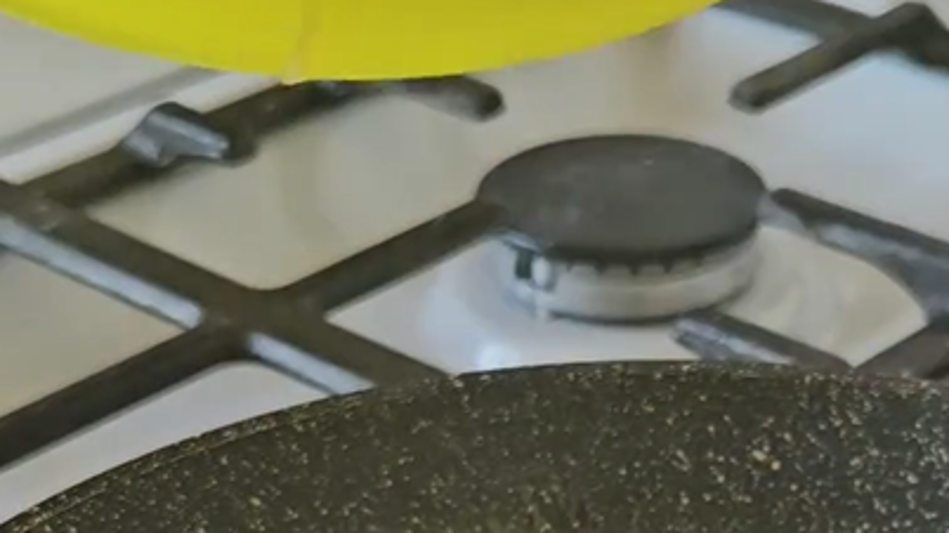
Input: what length is the burner cap located at [626, 225]
I need it in inches.
Output: 3 inches
Input: Camera-to-burner cap located at [626, 225] range, in inches?
Output: 34 inches
